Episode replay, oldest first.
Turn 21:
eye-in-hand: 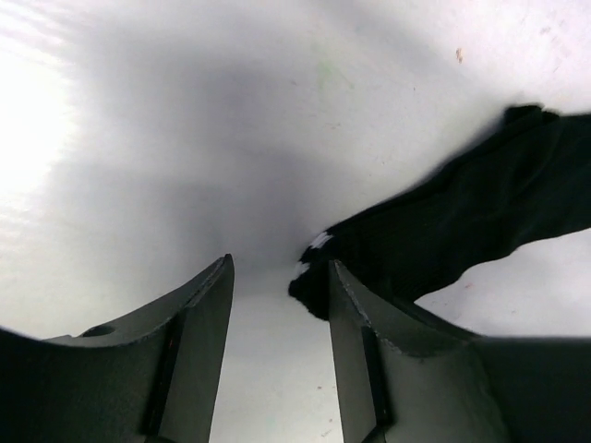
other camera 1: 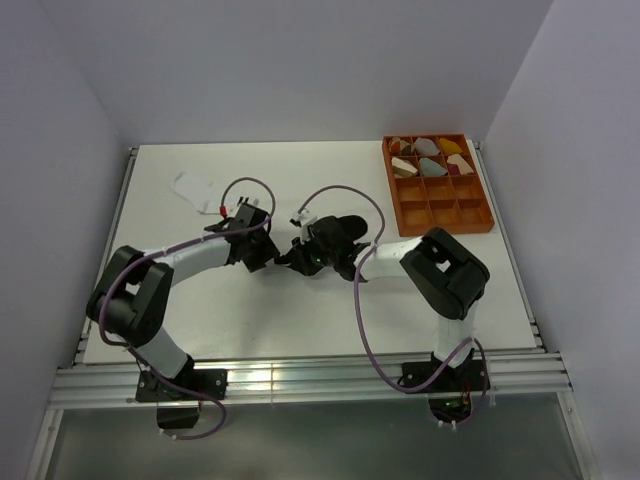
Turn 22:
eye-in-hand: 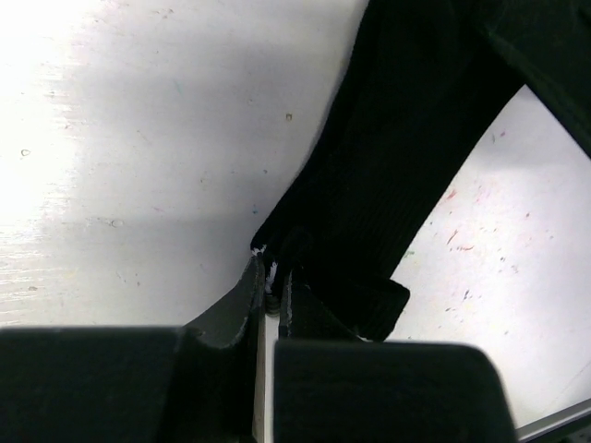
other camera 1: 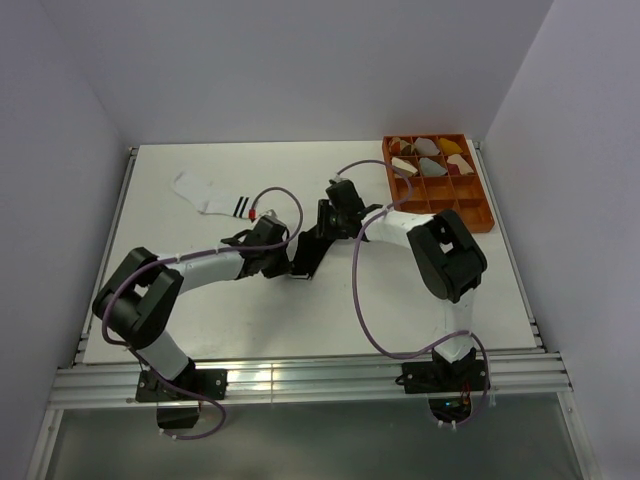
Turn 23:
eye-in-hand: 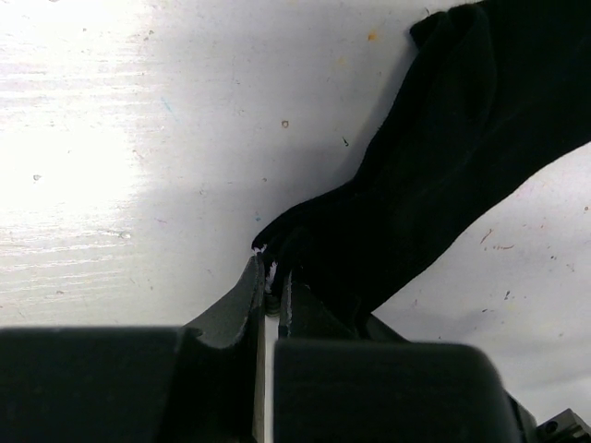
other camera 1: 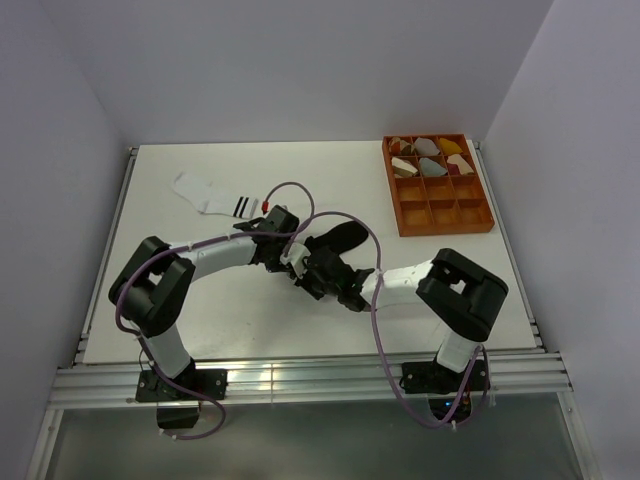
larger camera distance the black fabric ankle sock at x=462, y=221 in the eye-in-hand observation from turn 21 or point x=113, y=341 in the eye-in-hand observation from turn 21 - the black fabric ankle sock at x=462, y=221 in the eye-in-hand observation from turn 21
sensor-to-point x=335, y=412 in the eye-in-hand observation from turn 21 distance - 253 mm
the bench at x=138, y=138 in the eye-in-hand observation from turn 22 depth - 122 mm
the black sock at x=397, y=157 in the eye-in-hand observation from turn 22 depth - 165 mm
